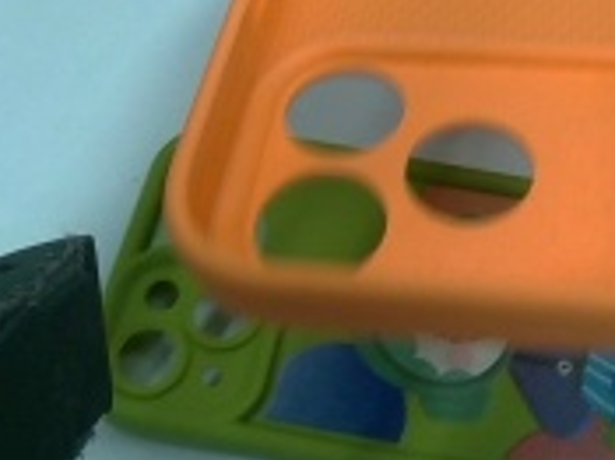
| point (x=560, y=412) observed depth | 15.9 cm |
| camera-nearest of point (x=163, y=412) and point (x=124, y=75) | Point (x=163, y=412) |
| point (x=173, y=131) z-depth | 21.1 cm |
